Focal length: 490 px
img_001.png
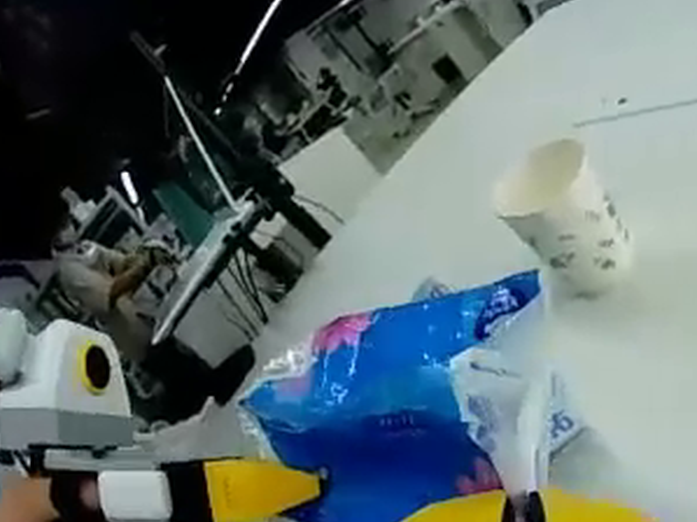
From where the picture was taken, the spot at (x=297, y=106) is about 576 centimeters away.
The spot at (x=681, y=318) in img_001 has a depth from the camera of 21 centimeters.
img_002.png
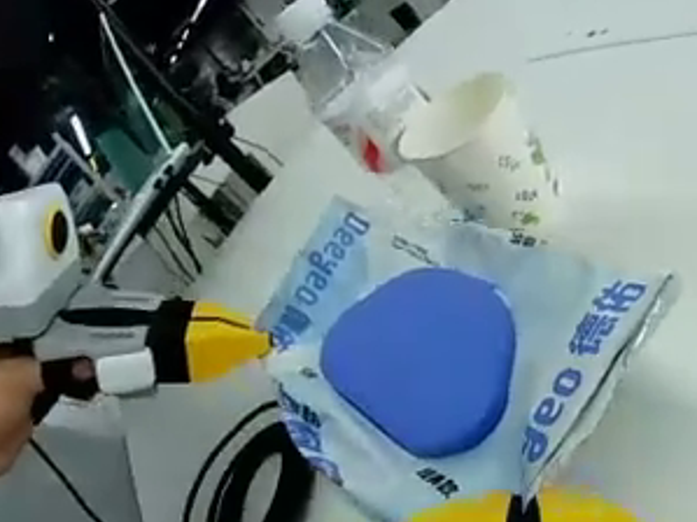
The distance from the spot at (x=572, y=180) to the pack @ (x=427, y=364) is 16 centimeters.
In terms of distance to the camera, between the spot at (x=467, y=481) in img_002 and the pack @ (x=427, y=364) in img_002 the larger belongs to the pack @ (x=427, y=364) in img_002.
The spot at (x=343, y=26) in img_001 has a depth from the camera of 532 centimeters.
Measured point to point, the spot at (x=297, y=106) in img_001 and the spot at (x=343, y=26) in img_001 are 108 centimeters apart.
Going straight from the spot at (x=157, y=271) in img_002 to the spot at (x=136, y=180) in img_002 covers 43 centimeters.
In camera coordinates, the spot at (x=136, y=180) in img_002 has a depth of 142 centimeters.
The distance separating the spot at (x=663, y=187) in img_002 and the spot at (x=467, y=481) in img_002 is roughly 18 centimeters.
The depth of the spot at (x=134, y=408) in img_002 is 62 centimeters.
